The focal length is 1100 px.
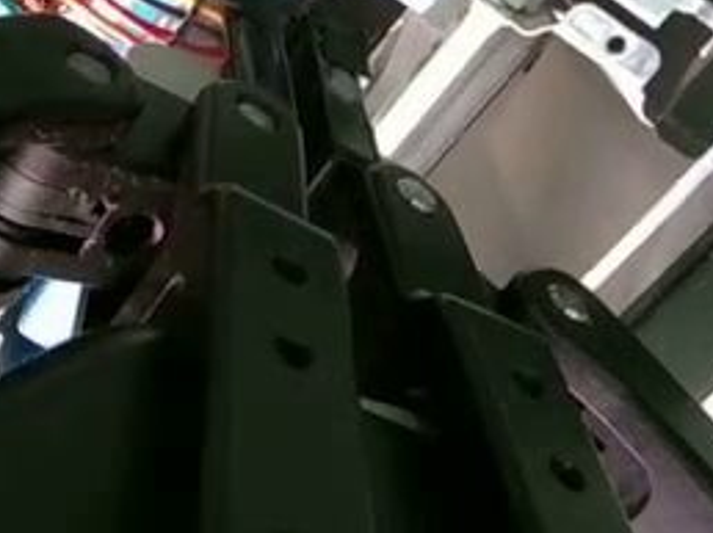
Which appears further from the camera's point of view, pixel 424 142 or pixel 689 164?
pixel 424 142

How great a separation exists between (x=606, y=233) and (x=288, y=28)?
6.8 centimetres

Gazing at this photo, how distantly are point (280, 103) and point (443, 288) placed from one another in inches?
1.10

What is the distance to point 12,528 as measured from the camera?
2.67 inches

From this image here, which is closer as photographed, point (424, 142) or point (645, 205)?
point (645, 205)

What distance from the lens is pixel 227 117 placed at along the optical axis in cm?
11.5

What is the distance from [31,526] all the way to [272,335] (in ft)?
0.078

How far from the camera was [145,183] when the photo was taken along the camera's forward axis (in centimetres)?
11.0

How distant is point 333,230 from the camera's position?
0.429 feet

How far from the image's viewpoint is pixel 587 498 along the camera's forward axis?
0.090 m

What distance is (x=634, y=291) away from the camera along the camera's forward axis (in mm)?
186

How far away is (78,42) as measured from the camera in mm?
112

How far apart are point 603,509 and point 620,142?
160 millimetres

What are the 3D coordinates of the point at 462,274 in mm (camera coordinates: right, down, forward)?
(11, 1, 121)

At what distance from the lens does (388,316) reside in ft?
0.375

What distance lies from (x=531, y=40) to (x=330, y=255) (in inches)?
9.89

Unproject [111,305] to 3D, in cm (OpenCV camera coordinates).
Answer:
(-2.6, 0.4, 11.6)

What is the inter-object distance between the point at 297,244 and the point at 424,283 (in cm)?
2.3

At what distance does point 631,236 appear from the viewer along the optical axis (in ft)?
0.604

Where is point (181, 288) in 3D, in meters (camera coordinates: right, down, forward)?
(-0.015, 0.002, 0.094)
